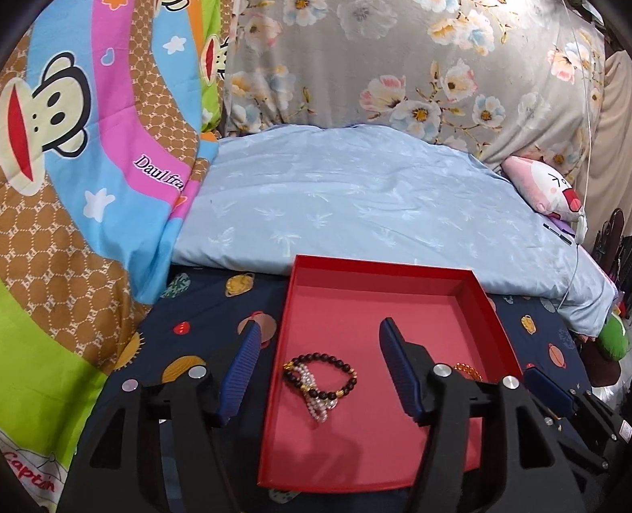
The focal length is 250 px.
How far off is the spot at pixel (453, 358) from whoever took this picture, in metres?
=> 0.237 m
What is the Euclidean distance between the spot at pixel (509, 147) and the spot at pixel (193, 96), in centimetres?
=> 121.4 cm
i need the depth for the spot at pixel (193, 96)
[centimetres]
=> 47.2 cm
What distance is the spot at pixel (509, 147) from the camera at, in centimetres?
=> 77.2 cm
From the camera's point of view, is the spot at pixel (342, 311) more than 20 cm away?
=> yes
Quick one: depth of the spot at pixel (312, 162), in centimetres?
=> 62.1 cm
